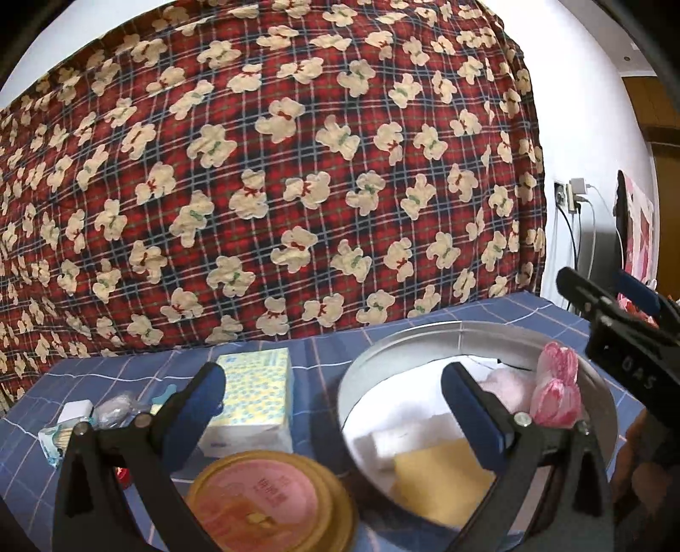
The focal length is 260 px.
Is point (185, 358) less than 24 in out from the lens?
yep
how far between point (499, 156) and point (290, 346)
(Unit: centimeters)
60.1 cm
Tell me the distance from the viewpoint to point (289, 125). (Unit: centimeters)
33.3 cm
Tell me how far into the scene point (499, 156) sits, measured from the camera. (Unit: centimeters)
44.3 cm
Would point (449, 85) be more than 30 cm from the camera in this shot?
yep
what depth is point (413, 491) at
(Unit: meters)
0.121 m
